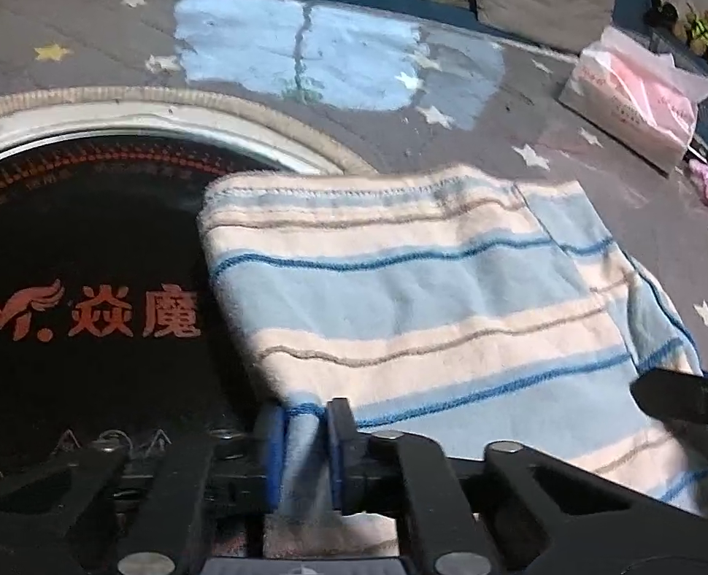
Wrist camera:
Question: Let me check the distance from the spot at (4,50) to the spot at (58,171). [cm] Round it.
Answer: Roughly 14 cm.

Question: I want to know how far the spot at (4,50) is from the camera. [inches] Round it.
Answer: The spot at (4,50) sits about 11 in away.

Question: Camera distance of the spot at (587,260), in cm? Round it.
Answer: I'd say 24 cm.

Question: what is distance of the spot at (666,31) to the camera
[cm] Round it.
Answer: 183 cm from the camera.

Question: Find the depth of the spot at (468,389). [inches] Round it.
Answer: 7 in.

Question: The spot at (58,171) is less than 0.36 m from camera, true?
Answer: yep

